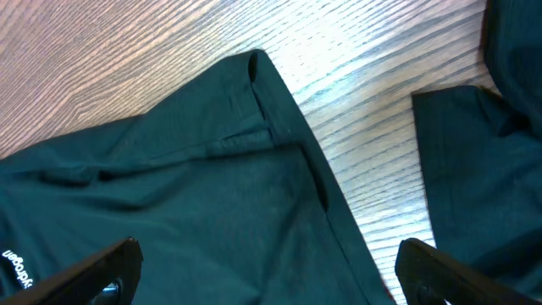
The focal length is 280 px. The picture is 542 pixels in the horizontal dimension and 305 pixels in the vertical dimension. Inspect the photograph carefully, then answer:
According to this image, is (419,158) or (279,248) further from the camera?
(279,248)

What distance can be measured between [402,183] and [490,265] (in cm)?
8.9

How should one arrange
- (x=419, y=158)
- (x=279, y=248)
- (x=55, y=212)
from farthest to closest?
(x=55, y=212)
(x=279, y=248)
(x=419, y=158)

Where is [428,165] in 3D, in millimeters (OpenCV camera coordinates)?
(120, 11, 204)

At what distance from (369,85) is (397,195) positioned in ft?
0.293

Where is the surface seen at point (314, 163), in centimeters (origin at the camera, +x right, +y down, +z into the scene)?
(3.8, 1.0, 22.8)

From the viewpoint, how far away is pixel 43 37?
0.899 ft

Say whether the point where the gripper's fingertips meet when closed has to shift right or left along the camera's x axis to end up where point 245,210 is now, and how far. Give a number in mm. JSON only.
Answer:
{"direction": "left", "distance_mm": 22}

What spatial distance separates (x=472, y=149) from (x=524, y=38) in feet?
0.238

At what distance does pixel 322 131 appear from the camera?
8.70 inches

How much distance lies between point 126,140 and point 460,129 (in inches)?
11.16

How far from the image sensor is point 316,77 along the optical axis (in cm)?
21.1

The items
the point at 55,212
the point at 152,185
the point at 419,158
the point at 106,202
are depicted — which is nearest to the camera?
the point at 419,158

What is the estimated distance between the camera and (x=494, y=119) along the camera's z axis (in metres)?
0.183

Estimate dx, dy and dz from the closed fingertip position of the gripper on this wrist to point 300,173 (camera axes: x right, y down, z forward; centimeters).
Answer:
(2.7, -1.6, 13.8)

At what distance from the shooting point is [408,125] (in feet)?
0.661

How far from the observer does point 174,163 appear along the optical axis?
10.54 inches

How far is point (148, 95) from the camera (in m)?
0.258

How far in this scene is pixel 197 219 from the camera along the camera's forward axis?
274 mm

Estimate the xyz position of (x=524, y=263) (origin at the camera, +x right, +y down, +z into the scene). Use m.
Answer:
(0.184, 0.080, 0.196)

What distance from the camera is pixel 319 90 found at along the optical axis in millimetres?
213

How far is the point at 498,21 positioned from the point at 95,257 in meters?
0.233

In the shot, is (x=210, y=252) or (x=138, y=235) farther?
(x=138, y=235)

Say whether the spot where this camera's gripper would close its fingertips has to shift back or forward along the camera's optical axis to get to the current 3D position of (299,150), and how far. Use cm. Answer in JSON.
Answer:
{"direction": "forward", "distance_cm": 13.3}

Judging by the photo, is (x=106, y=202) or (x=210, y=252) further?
(x=106, y=202)

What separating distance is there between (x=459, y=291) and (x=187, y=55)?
0.775ft

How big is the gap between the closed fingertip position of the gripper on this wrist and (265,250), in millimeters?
178
